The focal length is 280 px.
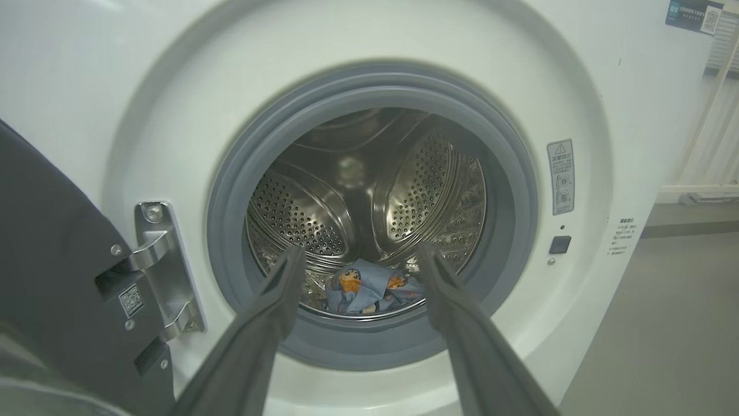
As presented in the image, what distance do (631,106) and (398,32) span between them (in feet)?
0.73

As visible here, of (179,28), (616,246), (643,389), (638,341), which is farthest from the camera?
(638,341)

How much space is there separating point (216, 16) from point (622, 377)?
1.01 metres

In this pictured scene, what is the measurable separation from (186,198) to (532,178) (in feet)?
1.07

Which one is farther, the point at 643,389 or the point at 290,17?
the point at 643,389

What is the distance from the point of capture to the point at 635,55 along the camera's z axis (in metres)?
0.23

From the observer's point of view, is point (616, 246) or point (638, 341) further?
point (638, 341)

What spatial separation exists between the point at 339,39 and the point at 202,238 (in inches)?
8.16

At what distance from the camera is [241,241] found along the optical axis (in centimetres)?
26.6

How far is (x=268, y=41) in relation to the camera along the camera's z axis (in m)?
0.20

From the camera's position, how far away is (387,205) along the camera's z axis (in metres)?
0.67

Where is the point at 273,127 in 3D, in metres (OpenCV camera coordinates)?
(-0.078, -0.059, 0.232)

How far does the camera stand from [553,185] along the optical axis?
28.8 centimetres

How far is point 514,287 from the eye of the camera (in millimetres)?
336

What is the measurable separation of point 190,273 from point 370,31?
263mm

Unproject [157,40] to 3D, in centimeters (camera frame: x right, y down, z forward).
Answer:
(-14.2, -10.7, 18.3)

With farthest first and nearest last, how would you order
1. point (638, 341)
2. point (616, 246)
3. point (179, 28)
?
point (638, 341) → point (616, 246) → point (179, 28)

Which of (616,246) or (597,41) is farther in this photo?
(616,246)

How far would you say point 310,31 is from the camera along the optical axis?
20.4 centimetres

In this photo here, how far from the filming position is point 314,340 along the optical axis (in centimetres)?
33.8

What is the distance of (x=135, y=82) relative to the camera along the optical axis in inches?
7.46

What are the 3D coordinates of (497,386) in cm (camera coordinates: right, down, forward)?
(2.5, 3.7, 5.4)

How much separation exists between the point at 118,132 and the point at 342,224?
510 millimetres
